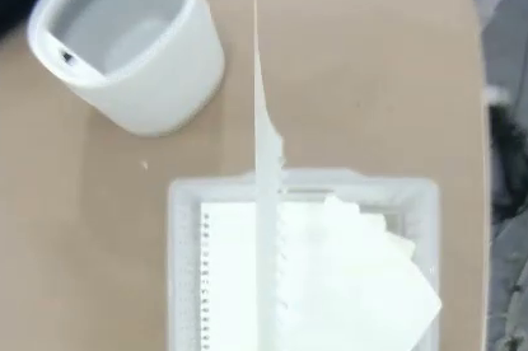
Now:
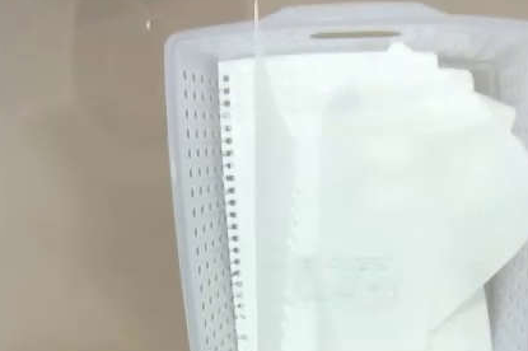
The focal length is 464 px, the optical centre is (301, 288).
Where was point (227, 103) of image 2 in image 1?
[206, 235]
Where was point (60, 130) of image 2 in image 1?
[64, 240]
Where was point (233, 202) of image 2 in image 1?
[206, 310]
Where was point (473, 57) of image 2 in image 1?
[386, 204]
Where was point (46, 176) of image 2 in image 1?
[47, 277]
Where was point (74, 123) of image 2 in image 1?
[77, 237]
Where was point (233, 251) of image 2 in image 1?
[204, 347]
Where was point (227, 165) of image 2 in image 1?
[203, 282]
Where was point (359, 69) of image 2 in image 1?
[303, 214]
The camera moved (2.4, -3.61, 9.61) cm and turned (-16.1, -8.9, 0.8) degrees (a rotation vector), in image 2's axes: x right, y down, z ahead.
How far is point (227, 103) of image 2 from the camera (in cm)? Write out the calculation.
In image 1: (206, 235)
Lens distortion: too large to triangulate
Depth ≈ 28.6 cm
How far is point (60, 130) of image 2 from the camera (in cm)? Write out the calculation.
In image 1: (64, 240)
Lens distortion: too large to triangulate
Depth ≈ 32.9 cm
